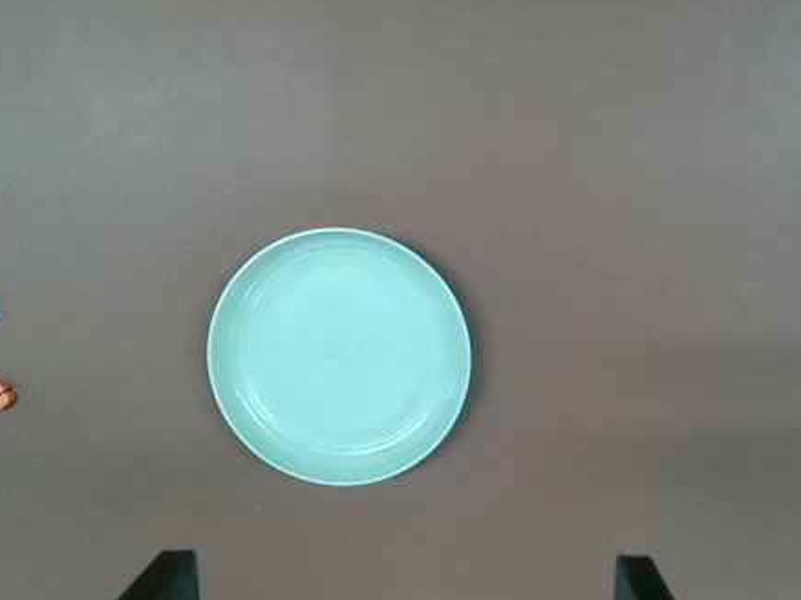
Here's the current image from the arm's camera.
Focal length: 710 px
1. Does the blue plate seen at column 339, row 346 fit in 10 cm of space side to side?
No.
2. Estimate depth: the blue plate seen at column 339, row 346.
55.1 cm.
